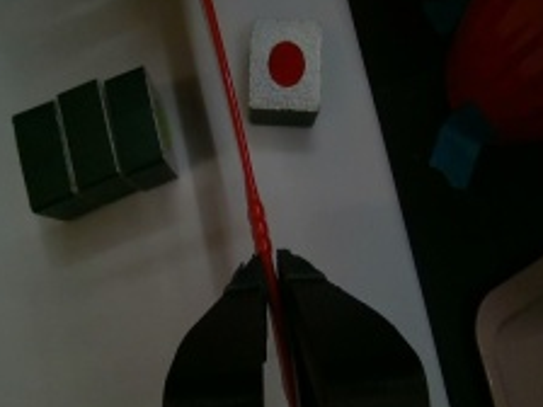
Can you tell whether the dark block at column 134, row 112 is broader than 0.0091 metres? Return a boolean.

True

How much distance separates the camera from the dark block at column 134, row 112? Measure in m. Leave out the unit.

0.159

